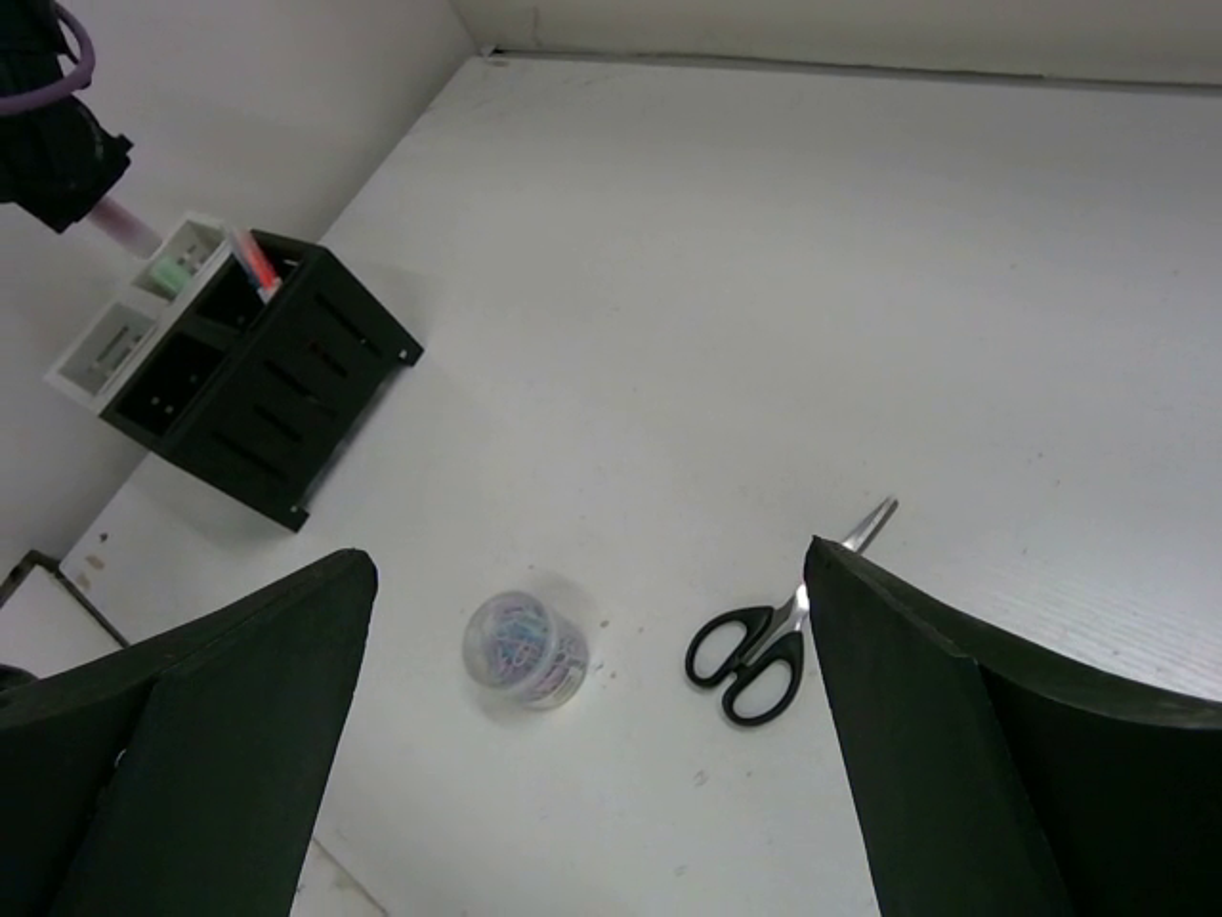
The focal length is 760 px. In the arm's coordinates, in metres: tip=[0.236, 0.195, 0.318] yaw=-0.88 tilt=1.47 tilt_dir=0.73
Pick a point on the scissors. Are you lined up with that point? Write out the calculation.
Scissors: pixel (774, 640)
Going straight down, the gripper lands at: (817, 804)
Offset right in the picture ≈ -0.011 m
Offset up in the picture ≈ 0.086 m
Picture right, in the arm's axes = (cos(yaw), sin(yaw)) = (cos(-0.88), sin(-0.88)) = (0.637, -0.771)
Picture up, in the arm's axes = (-sin(yaw), cos(yaw)) = (0.771, 0.637)
Move = offset right × picture right + offset up × picture up = -0.011 × (0.637, -0.771) + 0.086 × (0.771, 0.637) = (0.059, 0.063) m
New position = tip + move = (0.236, 0.195) + (0.059, 0.063) = (0.295, 0.258) m
Distance to move = √(0.059² + 0.063²) = 0.086 m
Lined up (within 0.02 m)? 0.086 ≥ 0.02, so no
